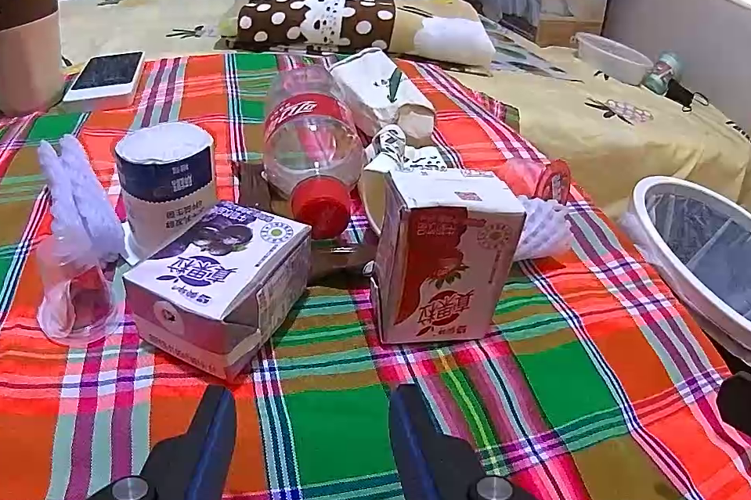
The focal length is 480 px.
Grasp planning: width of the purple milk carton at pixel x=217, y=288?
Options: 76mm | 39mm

76mm

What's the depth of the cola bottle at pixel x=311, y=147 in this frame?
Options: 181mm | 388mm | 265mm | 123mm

265mm

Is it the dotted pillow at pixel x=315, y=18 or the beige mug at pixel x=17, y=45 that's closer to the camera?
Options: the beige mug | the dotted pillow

the beige mug

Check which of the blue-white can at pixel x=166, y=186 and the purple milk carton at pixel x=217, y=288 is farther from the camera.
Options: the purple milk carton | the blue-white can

the blue-white can

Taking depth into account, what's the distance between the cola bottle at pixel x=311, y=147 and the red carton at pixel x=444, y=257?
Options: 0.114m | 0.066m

0.114m

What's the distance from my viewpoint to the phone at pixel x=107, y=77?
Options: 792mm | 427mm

427mm

